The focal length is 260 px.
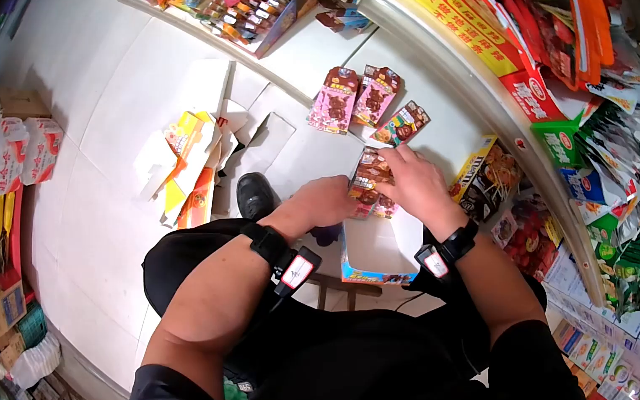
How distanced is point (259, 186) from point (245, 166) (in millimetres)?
81

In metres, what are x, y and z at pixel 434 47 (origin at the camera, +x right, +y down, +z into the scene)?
(0.114, -0.159, 0.213)

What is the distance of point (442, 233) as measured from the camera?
1.144 ft

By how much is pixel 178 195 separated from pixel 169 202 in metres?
0.045

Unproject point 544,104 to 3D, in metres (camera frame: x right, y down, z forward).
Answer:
(0.221, -0.101, 0.171)

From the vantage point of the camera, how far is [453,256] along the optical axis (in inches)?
13.41

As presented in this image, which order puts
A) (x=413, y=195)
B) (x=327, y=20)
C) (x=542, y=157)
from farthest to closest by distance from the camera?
(x=327, y=20), (x=413, y=195), (x=542, y=157)

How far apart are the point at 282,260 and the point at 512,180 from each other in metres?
0.666

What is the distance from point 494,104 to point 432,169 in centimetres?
17.0

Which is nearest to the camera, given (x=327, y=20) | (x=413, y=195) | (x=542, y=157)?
(x=542, y=157)

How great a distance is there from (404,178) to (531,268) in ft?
2.246

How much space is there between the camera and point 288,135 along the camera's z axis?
754 millimetres

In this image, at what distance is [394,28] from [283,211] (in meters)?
0.254

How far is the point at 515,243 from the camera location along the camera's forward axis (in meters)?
0.606

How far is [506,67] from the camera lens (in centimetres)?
18.5

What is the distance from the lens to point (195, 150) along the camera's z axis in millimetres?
690

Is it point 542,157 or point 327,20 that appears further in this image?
point 327,20

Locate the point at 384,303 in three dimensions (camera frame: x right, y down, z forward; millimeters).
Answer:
(230, 373, 854)

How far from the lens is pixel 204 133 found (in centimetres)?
67.8

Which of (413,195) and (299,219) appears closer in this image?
(299,219)

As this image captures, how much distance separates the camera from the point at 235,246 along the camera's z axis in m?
0.290

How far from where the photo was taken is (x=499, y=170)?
21.81 inches
